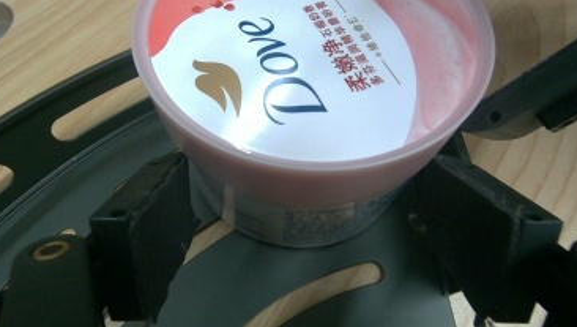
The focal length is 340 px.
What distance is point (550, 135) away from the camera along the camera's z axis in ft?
0.55

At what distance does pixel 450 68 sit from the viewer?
8.9cm

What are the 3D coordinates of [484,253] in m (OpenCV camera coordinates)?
(0.041, 0.019, 0.073)

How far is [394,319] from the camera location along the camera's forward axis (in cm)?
12.5

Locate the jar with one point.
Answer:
(311, 76)

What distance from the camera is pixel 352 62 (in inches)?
3.18

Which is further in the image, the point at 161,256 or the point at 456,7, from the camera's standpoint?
the point at 456,7

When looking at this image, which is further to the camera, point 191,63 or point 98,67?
point 98,67

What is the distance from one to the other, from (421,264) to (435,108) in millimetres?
75

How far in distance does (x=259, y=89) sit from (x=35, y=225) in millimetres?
128

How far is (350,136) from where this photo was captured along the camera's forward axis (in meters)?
0.07

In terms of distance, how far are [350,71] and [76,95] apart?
4.49 inches

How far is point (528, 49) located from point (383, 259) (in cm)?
15.0

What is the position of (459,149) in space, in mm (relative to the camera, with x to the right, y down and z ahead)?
(50, -4, 102)

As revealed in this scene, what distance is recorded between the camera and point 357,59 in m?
0.09

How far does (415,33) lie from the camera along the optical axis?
94mm

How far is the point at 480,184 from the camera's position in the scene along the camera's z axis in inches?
3.05

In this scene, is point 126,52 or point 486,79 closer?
point 486,79
